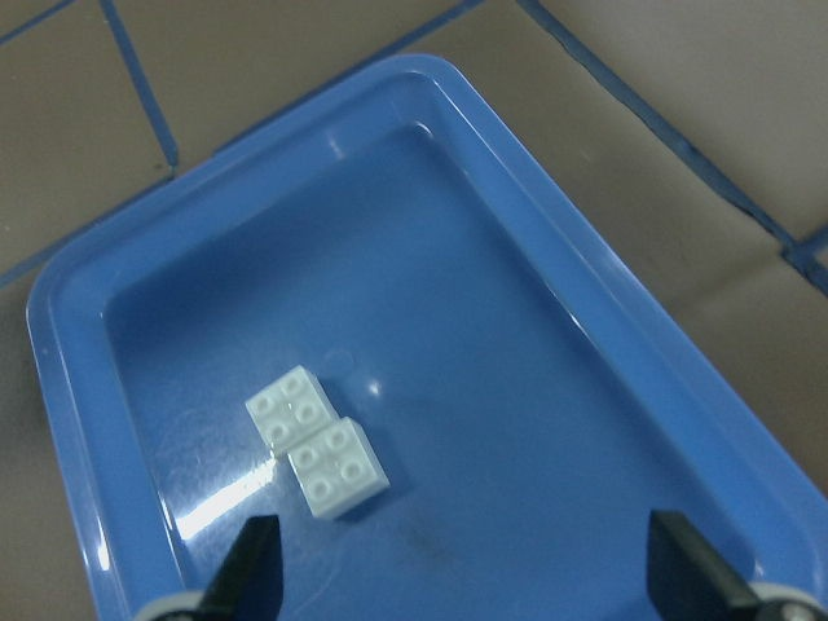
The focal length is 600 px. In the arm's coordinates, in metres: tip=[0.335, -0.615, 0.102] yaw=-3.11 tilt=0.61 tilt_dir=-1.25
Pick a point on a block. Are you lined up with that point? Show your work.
Block: pixel (338, 468)
Going straight down, the gripper lands at: (496, 556)
Offset right in the picture ≈ -0.062 m
Offset up in the picture ≈ 0.035 m
Picture right, in the arm's axes = (cos(yaw), sin(yaw)) = (cos(-3.11), sin(-3.11)) = (-1.000, -0.032)
Picture up, in the arm's axes = (-sin(yaw), cos(yaw)) = (0.032, -1.000)
Move = offset right × picture right + offset up × picture up = -0.062 × (-1.000, -0.032) + 0.035 × (0.032, -1.000) = (0.063, -0.033) m
Goal = tip + move = (0.335, -0.615) + (0.063, -0.033) = (0.398, -0.648) m
Length of the move = √(0.063² + (-0.033)²) = 0.071 m
Lined up (within 0.02 m)? 0.071 ≥ 0.02, so no
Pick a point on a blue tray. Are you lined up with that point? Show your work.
Blue tray: pixel (381, 242)
Going straight down, the gripper lands at: (496, 556)
Offset right in the picture ≈ -0.048 m
Offset up in the picture ≈ 0.157 m
Picture right, in the arm's axes = (cos(yaw), sin(yaw)) = (cos(-3.11), sin(-3.11)) = (-1.000, -0.032)
Picture up, in the arm's axes = (-sin(yaw), cos(yaw)) = (0.032, -1.000)
Move = offset right × picture right + offset up × picture up = -0.048 × (-1.000, -0.032) + 0.157 × (0.032, -1.000) = (0.053, -0.155) m
Goal = tip + move = (0.335, -0.615) + (0.053, -0.155) = (0.388, -0.770) m
Length of the move = √(0.053² + (-0.155)²) = 0.164 m
Lined up (within 0.02 m)? 0.164 ≥ 0.02, so no
